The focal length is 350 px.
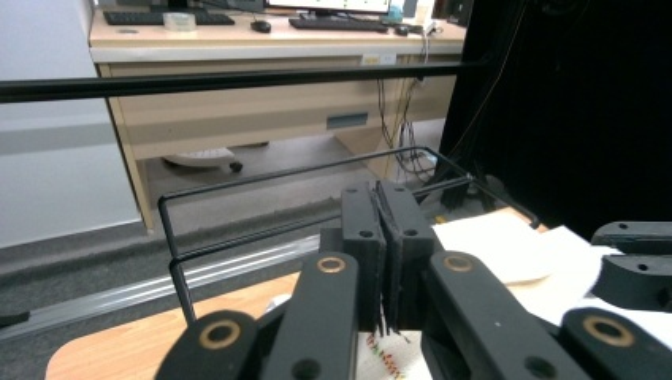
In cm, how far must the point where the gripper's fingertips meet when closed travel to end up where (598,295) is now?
10.3

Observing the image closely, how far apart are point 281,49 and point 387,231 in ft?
4.226

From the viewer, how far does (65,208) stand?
46.65 inches

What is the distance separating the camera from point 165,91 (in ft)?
2.810

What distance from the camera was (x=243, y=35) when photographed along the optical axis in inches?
48.08

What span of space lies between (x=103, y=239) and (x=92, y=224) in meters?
0.079

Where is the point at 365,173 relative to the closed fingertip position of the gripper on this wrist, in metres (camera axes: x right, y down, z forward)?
(0.152, -0.102, 1.821)

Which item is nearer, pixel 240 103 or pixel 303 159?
pixel 240 103

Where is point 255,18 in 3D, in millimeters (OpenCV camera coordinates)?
(-346, -739, 1468)

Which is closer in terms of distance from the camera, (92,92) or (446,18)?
(92,92)

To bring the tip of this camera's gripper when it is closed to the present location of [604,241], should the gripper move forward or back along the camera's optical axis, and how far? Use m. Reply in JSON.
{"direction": "forward", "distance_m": 0.025}

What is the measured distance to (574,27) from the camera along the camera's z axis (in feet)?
4.165

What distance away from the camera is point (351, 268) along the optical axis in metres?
0.068

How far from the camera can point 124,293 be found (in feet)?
3.750

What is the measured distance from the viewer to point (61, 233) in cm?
122.2

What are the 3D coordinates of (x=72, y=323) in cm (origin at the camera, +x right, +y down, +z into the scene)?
(-81.6, 41.3, 105.2)

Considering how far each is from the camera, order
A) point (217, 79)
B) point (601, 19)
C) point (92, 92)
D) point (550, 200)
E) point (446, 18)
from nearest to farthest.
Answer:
1. point (92, 92)
2. point (217, 79)
3. point (601, 19)
4. point (550, 200)
5. point (446, 18)

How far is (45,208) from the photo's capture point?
1154mm

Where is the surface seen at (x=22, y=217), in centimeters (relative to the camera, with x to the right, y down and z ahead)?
(-104.3, 9.2, 113.6)

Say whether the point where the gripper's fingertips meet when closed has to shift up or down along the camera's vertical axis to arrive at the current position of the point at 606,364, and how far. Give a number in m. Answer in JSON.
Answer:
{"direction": "down", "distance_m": 0.017}

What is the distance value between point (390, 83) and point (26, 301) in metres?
1.576

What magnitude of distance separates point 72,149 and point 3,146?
15.9 centimetres

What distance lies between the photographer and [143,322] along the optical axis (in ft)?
1.409

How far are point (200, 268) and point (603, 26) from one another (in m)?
1.669

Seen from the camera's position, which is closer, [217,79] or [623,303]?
[623,303]

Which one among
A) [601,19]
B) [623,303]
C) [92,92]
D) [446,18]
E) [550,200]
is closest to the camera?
[623,303]

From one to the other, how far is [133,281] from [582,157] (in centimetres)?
171.7
